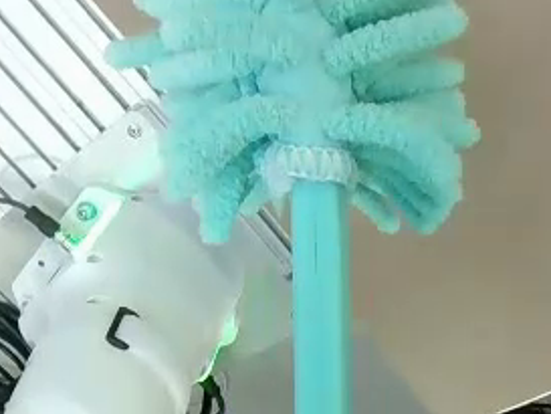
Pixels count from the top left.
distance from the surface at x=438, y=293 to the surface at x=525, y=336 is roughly 7 centimetres
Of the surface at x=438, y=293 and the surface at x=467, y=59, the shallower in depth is the surface at x=467, y=59.
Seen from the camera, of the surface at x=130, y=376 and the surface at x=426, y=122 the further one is the surface at x=130, y=376.
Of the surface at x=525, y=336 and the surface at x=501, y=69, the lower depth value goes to the surface at x=501, y=69.
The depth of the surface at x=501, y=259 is 42 centimetres.
